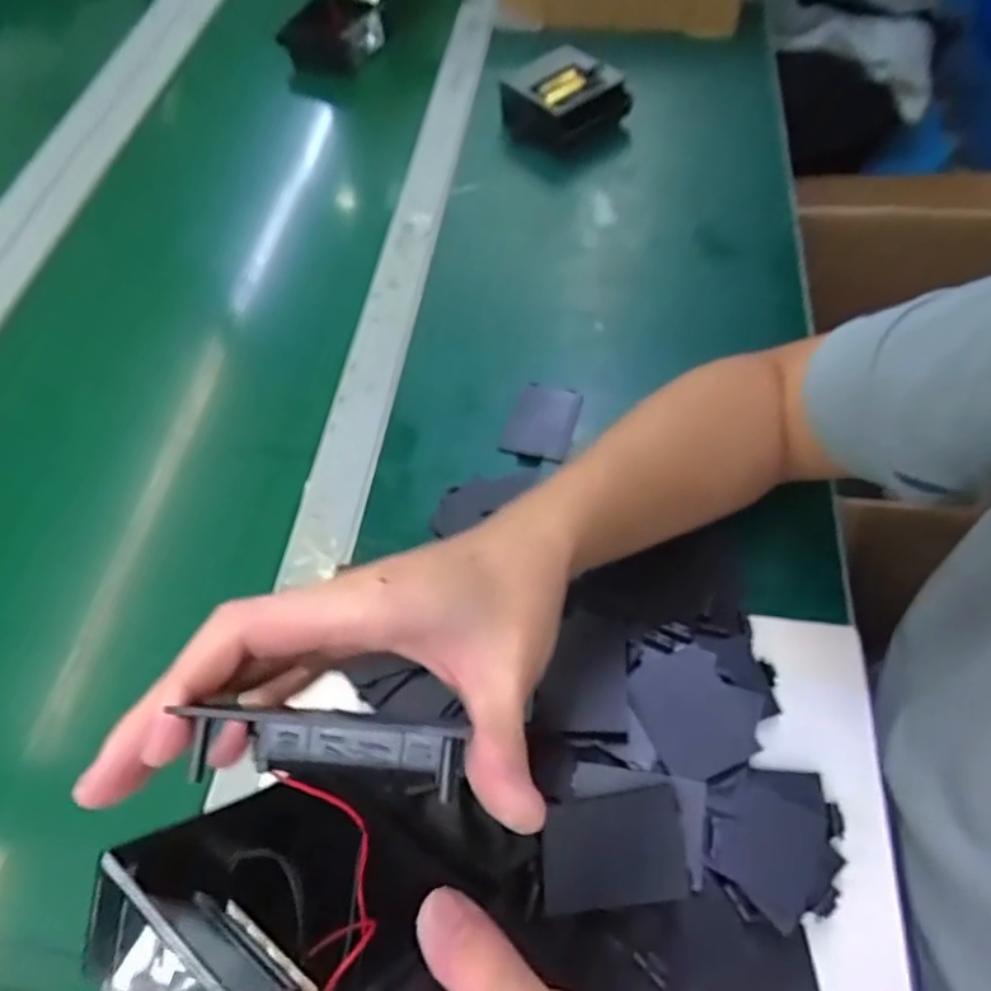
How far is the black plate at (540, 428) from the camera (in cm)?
49.7
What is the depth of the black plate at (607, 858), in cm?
31.2
